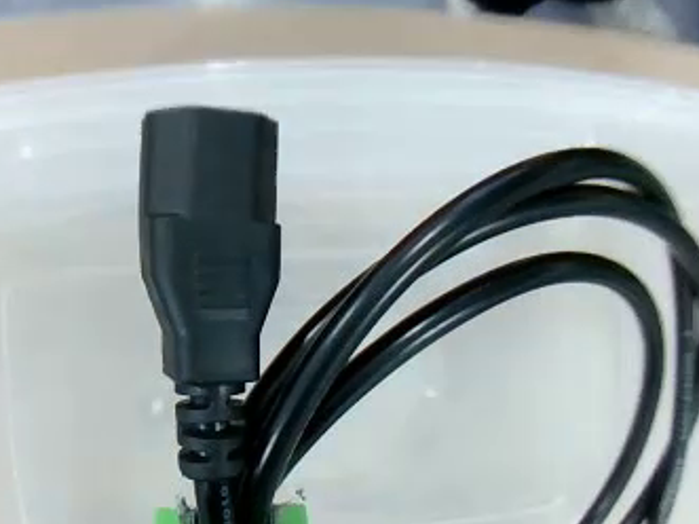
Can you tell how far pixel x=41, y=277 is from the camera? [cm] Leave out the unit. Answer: 29.7
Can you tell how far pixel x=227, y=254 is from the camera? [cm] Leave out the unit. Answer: 11.8
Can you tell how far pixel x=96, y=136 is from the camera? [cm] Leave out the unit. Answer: 21.4
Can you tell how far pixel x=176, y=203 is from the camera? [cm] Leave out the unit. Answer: 11.5
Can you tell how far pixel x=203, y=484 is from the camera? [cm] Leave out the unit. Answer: 12.4
